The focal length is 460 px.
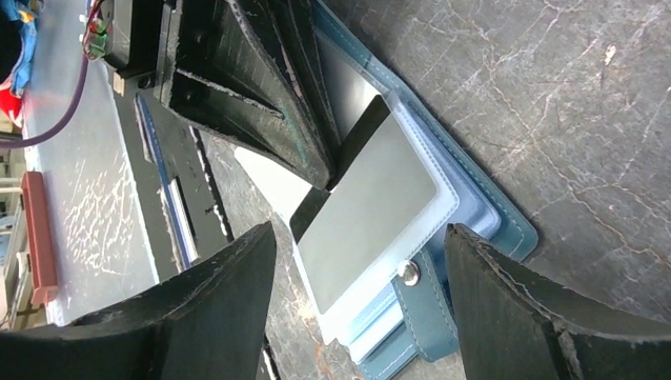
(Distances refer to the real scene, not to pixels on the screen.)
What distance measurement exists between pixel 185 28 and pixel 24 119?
0.851 meters

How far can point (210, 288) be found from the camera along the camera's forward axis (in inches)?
3.63

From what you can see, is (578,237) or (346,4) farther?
(346,4)

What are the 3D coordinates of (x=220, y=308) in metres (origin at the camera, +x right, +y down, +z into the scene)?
(-0.023, 0.024, 0.094)

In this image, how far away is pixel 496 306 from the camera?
0.091 meters

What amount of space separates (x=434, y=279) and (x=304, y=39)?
0.113 metres

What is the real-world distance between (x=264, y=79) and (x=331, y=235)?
2.83 inches

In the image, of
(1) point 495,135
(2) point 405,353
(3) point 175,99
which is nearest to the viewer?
(1) point 495,135

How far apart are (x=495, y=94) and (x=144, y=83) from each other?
0.148 metres

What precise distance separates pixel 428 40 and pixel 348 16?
5.1 centimetres

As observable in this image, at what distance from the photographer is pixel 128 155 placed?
1.411ft

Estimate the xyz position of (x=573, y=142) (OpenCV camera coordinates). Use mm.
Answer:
(74, -15, 136)

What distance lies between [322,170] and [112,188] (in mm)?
355

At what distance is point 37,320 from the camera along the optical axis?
829 millimetres

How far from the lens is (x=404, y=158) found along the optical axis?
0.554 ft

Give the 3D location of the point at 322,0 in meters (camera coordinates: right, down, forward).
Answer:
(-0.006, -0.094, 0.224)

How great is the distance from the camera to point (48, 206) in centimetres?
70.8

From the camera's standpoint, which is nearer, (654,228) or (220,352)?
(220,352)

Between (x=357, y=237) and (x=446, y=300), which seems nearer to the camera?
(x=446, y=300)

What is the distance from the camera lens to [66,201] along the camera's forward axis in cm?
61.9

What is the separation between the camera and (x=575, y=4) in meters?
0.134

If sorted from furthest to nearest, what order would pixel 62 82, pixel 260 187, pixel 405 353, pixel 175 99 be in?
1. pixel 62 82
2. pixel 260 187
3. pixel 175 99
4. pixel 405 353

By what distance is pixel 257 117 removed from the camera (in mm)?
202
